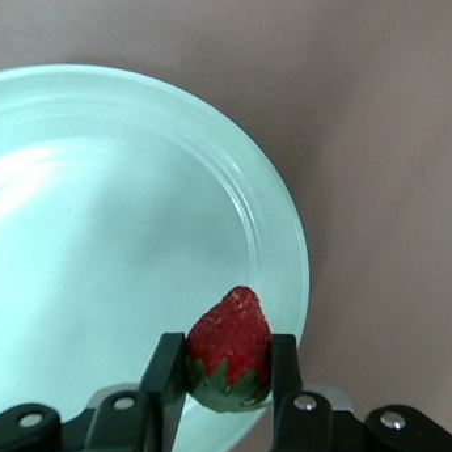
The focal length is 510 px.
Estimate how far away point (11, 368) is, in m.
0.225
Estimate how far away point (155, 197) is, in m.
0.230
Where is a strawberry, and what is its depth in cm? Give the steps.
Position in the image: (229, 350)
Endpoints: (225, 294), (233, 411)
Size in the image = √((233 − 225)² + (411 − 294)²) = 117 px
True size ≈ 3.4 cm
Depth = focal length × true size / size in the image = 510 × 3.4 / 117 = 14.8 cm
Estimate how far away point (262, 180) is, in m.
0.227
